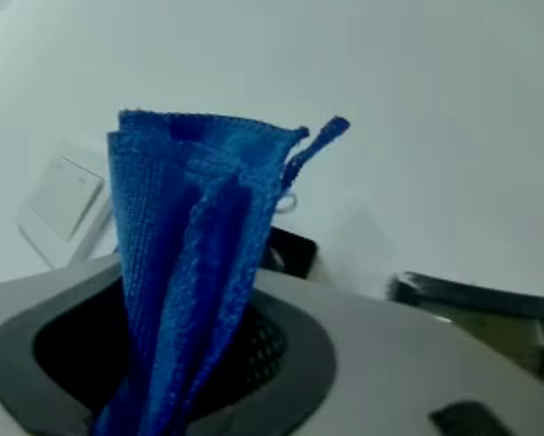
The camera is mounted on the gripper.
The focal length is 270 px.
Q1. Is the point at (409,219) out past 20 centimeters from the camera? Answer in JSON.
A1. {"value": false}

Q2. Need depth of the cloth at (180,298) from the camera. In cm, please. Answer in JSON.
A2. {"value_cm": 7.8}

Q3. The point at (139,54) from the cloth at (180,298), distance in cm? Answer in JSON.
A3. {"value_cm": 25.0}

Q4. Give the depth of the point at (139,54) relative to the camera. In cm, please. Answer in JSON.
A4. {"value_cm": 21.1}

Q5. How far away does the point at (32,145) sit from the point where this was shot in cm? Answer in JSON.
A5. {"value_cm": 19.6}

